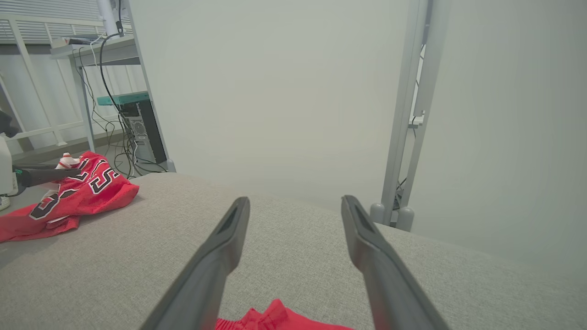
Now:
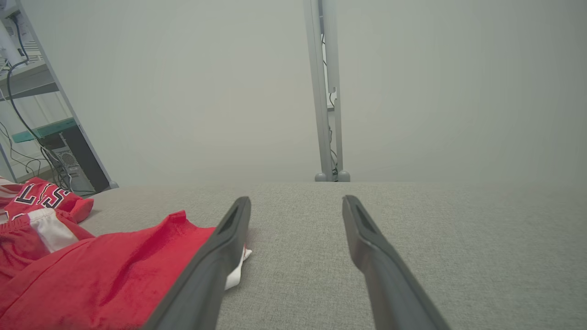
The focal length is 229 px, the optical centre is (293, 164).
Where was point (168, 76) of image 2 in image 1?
[238, 68]
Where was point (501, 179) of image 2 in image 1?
out of view
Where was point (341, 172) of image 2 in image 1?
[404, 209]
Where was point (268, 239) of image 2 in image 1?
[314, 310]
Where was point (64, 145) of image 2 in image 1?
[138, 114]
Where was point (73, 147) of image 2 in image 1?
[144, 118]
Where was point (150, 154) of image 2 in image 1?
[206, 142]
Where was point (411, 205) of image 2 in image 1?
[523, 312]
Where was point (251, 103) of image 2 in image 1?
[317, 111]
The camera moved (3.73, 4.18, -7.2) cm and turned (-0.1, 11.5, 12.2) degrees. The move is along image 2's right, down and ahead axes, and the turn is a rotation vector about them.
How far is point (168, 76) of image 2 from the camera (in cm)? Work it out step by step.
Same point in image 1: (238, 68)
Lens distortion: small
Corrected for the turn = (238, 68) rotated by (0.1, -11.5, -12.2) degrees = (165, 80)
Shift in y = 80 - 76 = 4 px, too small to triangulate
Depth by eye: about 70.1 cm
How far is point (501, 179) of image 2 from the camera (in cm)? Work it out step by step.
Same point in image 1: out of view, so can't triangulate
Depth by eye: about 61.5 cm
